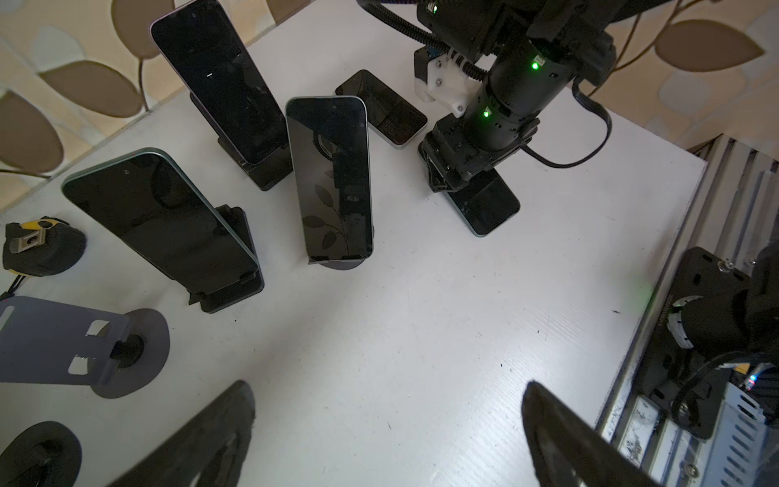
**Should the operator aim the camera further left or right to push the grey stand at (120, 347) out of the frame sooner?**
Right.

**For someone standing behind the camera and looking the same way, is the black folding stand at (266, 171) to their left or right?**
Left.

